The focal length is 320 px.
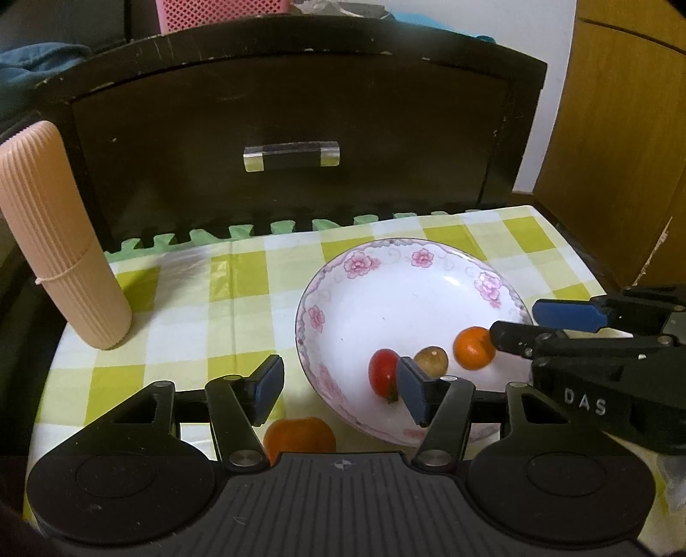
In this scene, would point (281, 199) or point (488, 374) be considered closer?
point (488, 374)

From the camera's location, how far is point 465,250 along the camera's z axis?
1.058 feet

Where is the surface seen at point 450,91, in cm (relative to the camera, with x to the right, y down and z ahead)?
(10.7, -19.8, 26.2)

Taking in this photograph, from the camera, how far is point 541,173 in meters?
0.786

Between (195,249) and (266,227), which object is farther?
(266,227)

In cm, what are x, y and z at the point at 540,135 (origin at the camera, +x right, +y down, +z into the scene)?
(56.6, -44.1, 71.3)

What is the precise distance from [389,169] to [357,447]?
0.268 metres

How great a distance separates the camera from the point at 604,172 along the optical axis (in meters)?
0.548

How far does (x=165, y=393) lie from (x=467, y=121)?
1.144ft

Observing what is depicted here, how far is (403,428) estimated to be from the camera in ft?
0.620

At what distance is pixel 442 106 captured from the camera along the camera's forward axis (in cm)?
27.5

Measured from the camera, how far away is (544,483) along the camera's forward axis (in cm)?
4.5

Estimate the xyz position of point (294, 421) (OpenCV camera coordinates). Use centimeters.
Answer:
(-2.7, 7.4, 17.0)

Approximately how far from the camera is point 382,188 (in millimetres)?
337

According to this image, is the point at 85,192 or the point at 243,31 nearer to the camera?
the point at 243,31

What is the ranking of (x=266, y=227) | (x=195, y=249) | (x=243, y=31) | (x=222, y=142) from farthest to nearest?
(x=266, y=227) → (x=195, y=249) → (x=222, y=142) → (x=243, y=31)

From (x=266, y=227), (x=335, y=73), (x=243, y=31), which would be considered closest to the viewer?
(x=243, y=31)

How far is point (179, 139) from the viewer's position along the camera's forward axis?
0.254 meters

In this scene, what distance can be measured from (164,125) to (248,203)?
0.124m

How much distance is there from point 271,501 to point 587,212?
900mm

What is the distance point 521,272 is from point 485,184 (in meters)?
0.119

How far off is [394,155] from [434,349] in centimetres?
20.5

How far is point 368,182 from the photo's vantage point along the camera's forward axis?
330mm
